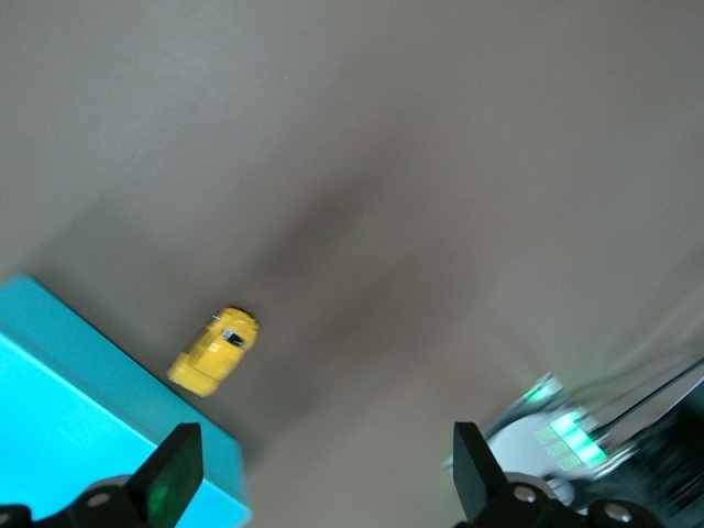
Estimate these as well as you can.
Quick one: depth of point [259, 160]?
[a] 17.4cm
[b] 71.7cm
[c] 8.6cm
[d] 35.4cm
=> [d] 35.4cm
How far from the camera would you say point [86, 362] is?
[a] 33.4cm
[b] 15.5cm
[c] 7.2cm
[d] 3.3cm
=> [a] 33.4cm
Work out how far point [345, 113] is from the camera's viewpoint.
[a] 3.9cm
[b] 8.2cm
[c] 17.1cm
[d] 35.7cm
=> [d] 35.7cm
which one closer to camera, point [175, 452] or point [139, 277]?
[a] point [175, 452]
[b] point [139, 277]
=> [a] point [175, 452]
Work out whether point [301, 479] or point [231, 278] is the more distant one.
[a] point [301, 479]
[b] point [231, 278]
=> [a] point [301, 479]
